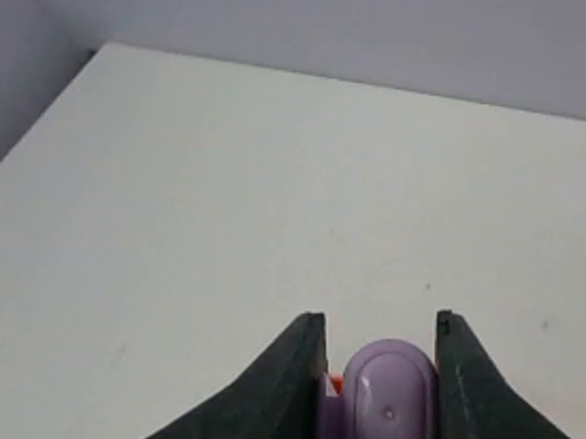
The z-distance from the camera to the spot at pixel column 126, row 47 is 85.1 cm.
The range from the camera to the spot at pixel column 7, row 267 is 71.8 cm.
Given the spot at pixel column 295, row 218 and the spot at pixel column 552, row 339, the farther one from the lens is the spot at pixel column 295, row 218.
